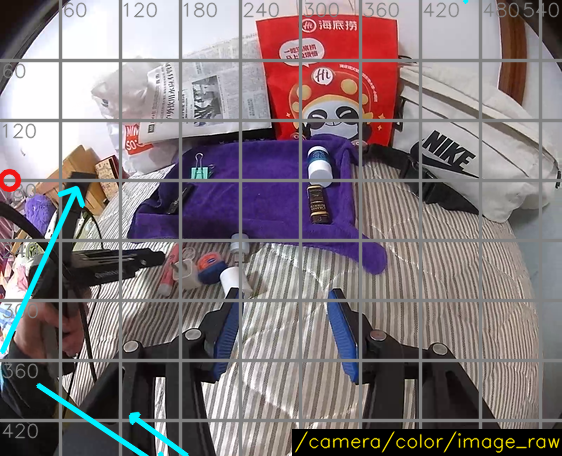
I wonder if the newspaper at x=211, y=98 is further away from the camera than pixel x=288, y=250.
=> Yes.
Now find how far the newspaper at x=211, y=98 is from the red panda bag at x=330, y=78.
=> Looks like 9.0 inches.
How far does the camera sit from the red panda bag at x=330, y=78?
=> About 11.1 inches.
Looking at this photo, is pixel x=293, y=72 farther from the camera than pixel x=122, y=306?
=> Yes.
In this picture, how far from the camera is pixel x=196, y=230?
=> Around 11.0 inches.
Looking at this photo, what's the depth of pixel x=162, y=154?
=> The depth is 17.0 inches.
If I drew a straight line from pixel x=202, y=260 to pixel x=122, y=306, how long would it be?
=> Looks like 6.1 inches.
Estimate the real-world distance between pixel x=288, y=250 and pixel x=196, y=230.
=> About 5.1 inches apart.
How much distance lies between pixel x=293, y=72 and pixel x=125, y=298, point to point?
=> About 17.7 inches apart.
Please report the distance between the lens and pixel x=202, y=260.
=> Roughly 9.8 inches from the viewpoint.
